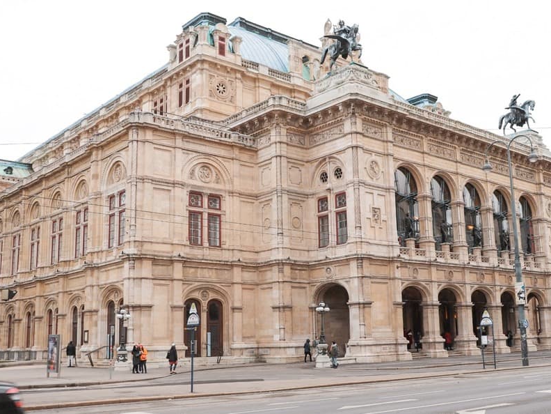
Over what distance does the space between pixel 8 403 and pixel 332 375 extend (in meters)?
23.3

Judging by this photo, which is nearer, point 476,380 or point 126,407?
point 126,407

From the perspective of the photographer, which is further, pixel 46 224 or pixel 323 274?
pixel 46 224

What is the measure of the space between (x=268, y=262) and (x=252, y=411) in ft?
89.0

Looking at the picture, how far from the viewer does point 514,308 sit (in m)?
53.7

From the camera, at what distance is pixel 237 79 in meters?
53.0

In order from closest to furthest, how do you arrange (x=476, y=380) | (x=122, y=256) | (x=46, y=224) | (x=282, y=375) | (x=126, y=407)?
(x=126, y=407), (x=476, y=380), (x=282, y=375), (x=122, y=256), (x=46, y=224)

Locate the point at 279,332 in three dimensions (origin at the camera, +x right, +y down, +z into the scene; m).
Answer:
(0.24, 7.84, 41.75)

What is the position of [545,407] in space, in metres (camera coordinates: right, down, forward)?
(6.15, 4.57, 15.15)

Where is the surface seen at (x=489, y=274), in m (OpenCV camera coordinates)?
(15.82, 4.96, 49.11)

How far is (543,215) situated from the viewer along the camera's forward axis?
56116 mm

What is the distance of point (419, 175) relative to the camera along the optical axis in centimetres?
4609

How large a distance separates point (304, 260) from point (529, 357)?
15.4 meters

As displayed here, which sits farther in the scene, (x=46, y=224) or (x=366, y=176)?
(x=46, y=224)

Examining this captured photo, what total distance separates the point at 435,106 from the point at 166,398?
51279 millimetres

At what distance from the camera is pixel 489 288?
4873 centimetres

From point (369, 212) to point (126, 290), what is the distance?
50.7 feet

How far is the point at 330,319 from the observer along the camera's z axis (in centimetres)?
4455

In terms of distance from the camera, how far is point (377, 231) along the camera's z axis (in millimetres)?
41699

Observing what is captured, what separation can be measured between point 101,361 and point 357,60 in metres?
29.0

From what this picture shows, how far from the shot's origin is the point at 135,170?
132ft

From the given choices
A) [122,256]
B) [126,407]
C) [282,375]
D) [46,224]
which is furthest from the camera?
[46,224]

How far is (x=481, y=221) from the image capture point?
5095 cm
